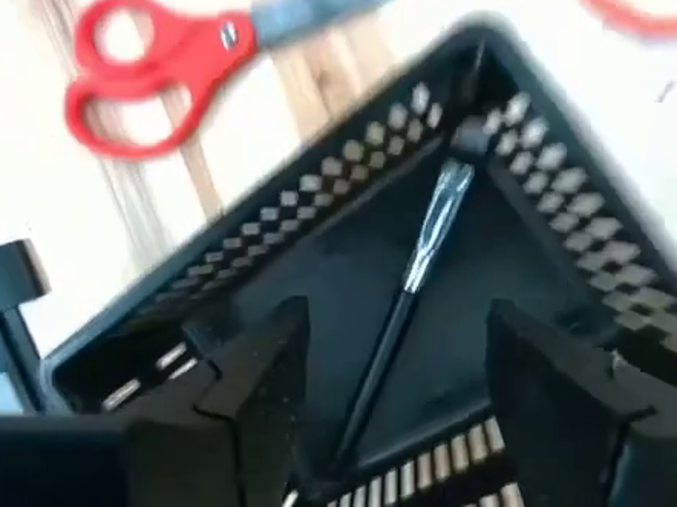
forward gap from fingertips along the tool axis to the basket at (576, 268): 4 cm
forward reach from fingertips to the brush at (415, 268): 5 cm
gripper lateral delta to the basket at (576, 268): Right by 6 cm
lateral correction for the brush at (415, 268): Right
